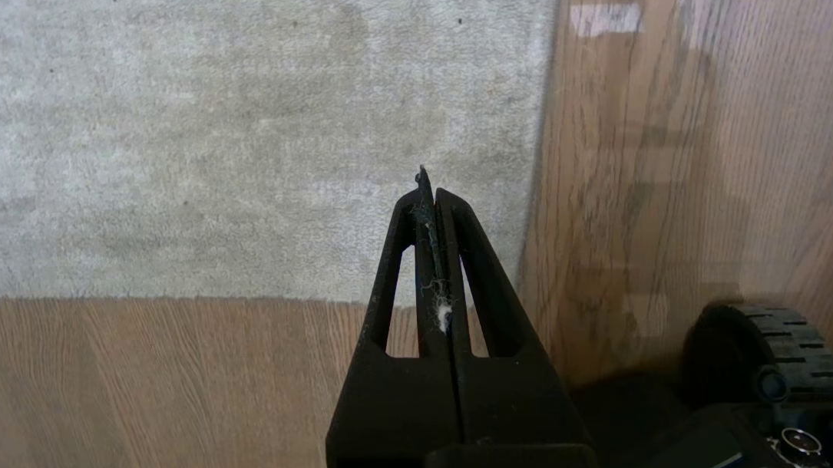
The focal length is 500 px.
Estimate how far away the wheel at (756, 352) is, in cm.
46.9
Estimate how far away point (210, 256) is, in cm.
51.4
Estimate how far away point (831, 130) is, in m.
0.450
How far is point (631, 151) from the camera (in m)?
0.465
